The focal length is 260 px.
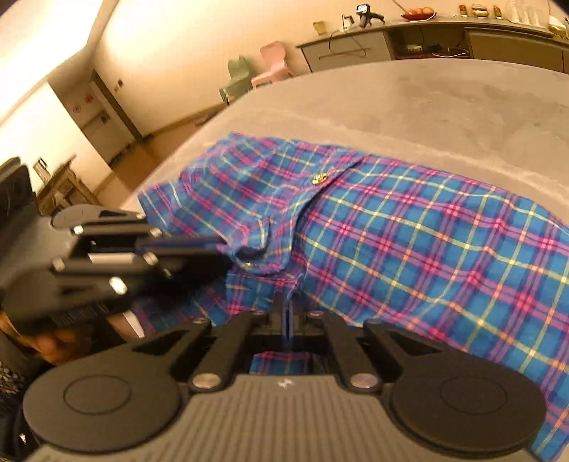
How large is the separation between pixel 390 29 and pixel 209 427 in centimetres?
192.8

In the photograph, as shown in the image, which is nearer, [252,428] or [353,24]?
[252,428]

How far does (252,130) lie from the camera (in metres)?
0.584

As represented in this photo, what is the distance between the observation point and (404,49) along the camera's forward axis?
131.5 centimetres

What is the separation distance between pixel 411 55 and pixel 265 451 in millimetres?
2035

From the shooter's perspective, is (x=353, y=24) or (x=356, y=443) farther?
(x=353, y=24)

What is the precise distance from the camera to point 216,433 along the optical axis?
0.042 metres

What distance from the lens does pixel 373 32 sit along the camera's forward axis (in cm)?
120.6

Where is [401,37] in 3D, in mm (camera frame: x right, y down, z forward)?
(748, -1390, 1241)

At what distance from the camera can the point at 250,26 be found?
1.859 meters

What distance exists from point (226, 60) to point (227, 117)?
7.483 ft

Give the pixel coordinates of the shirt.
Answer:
(408, 241)

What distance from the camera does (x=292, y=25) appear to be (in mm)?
1691

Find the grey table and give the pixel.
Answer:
[426,99]

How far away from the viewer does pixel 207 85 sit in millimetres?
2756

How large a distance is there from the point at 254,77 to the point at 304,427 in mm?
2913

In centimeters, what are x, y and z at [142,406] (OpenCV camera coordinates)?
(-3.3, 3.6, 4.4)

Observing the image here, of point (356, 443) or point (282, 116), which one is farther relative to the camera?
point (282, 116)

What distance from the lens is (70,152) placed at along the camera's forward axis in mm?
3003
